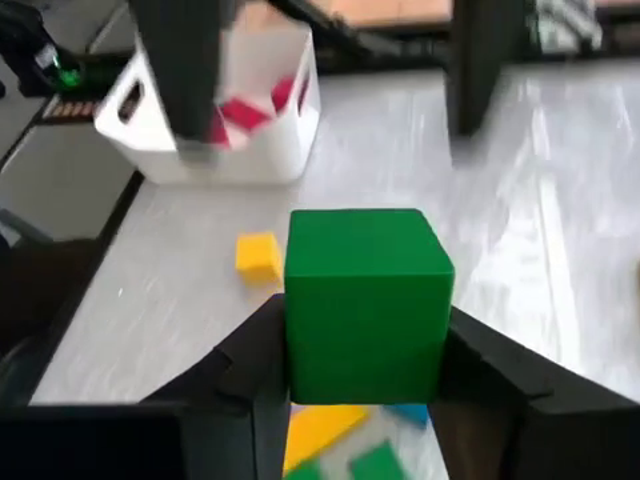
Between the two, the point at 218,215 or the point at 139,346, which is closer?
the point at 139,346

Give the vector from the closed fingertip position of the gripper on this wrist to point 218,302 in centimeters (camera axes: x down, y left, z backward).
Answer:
(3.3, 9.3, -25.3)

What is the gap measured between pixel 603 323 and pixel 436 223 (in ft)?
0.44

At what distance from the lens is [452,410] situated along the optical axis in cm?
8.1

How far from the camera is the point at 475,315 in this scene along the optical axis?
1.022 feet

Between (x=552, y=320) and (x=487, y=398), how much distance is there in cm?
26.9

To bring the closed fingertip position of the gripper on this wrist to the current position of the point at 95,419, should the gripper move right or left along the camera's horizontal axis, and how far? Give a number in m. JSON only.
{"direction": "left", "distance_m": 0.026}

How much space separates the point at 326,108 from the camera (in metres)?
0.47

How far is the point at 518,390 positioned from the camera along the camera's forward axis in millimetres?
61

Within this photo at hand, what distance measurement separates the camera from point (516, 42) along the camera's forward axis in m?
0.07

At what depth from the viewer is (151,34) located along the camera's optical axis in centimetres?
7.8

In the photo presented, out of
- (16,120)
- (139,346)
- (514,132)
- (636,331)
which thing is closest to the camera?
(636,331)

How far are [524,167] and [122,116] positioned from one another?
387 millimetres

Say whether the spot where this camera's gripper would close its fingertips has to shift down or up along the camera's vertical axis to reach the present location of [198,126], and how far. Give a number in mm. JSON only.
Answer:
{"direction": "up", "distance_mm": 40}

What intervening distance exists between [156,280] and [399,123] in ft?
0.91

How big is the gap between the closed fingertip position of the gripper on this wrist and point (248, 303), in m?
0.26

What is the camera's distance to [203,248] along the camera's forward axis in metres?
0.40

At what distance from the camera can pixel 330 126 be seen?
452 millimetres

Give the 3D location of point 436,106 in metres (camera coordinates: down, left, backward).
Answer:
(-0.134, -0.116, -0.436)

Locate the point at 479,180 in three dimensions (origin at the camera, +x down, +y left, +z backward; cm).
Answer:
(-5.1, -13.7, -37.5)

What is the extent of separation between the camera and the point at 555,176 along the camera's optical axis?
0.36 m

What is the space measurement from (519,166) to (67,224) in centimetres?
151.3

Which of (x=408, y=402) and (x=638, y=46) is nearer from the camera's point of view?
(x=408, y=402)

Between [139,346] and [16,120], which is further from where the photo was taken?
[16,120]

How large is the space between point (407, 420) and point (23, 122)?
2.25 m

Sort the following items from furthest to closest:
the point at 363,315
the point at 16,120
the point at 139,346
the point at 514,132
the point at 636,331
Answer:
the point at 16,120 > the point at 514,132 > the point at 139,346 > the point at 636,331 > the point at 363,315

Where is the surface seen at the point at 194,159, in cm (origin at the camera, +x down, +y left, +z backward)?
(-7.5, 11.7, -40.0)
